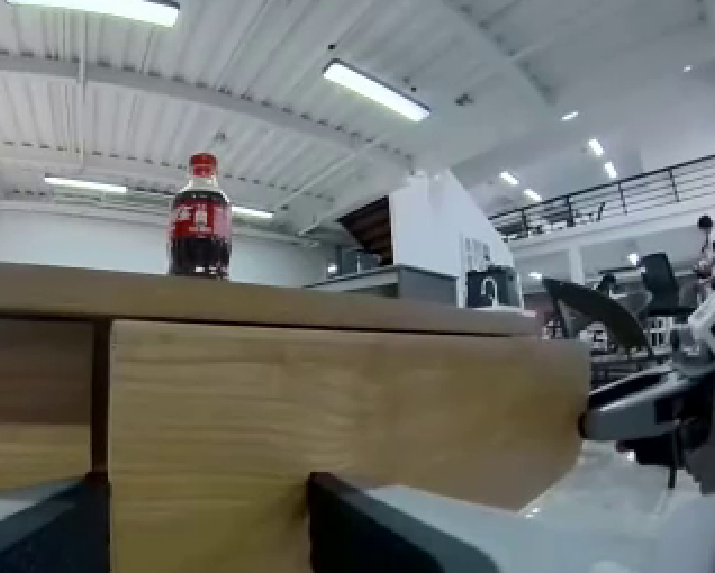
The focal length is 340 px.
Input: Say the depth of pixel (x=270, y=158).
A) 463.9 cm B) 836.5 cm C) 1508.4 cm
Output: A
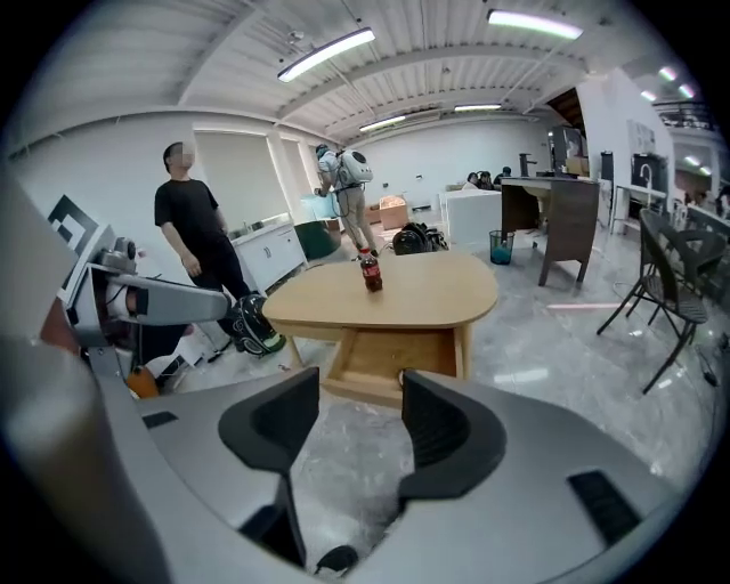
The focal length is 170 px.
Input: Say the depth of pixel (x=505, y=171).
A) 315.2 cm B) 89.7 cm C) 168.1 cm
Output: A
